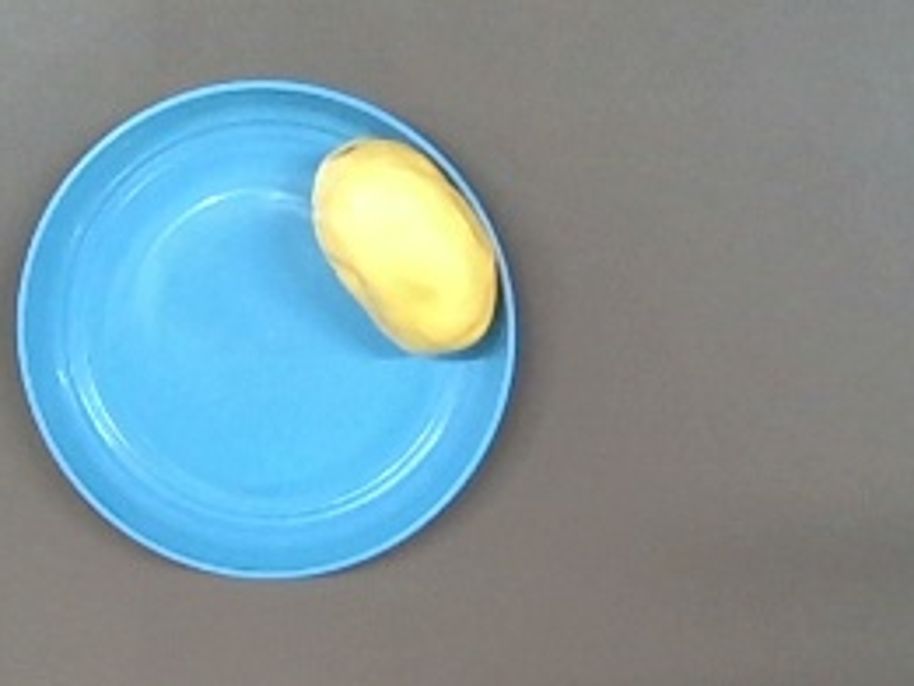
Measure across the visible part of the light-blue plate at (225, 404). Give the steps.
Real size ≈ 19.9 cm
Edges: (266, 82), (266, 575)
Size in the image = 575 − 82 = 493 px
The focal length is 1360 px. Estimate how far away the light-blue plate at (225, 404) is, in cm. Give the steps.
Depth = focal length × real size / size in the image = 1360 × 19.9 / 493 = 54.9 cm
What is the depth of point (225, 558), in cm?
56.8
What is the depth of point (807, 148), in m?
0.542
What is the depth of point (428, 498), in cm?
56.1
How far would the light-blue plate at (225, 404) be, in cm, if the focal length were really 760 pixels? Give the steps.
Depth = focal length × real size / size in the image = 760 × 19.9 / 493 = 30.7 cm
